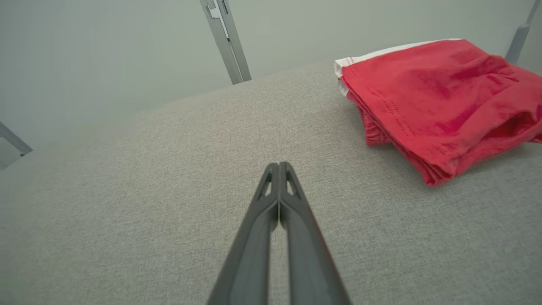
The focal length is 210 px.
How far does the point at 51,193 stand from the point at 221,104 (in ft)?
0.923

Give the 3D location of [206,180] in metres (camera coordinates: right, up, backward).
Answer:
(-0.070, -0.032, -0.230)

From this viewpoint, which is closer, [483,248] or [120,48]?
[483,248]

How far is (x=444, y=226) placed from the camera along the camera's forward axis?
0.147 m

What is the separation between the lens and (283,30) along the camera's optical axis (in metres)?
0.626

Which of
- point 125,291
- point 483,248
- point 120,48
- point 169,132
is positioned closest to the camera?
point 483,248

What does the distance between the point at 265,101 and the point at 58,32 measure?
27.00 inches

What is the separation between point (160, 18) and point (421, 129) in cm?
69.0

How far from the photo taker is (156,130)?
35.1cm

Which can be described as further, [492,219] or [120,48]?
[120,48]

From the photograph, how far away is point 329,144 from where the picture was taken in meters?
0.227

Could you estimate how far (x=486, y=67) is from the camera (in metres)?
0.183

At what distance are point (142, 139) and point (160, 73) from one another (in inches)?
17.15

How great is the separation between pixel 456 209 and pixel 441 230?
23mm

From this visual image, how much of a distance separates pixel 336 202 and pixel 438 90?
0.136m

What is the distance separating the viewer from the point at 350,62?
21.9 centimetres

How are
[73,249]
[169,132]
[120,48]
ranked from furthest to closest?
[120,48] > [169,132] > [73,249]

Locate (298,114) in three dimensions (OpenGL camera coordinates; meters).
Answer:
(0.039, 0.050, -0.279)

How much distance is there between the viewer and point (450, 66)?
181 mm

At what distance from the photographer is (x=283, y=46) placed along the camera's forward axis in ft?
2.158

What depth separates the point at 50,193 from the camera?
11.38 inches

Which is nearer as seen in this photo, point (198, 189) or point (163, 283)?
point (163, 283)

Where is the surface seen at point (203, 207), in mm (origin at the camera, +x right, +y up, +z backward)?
(-66, -56, -206)
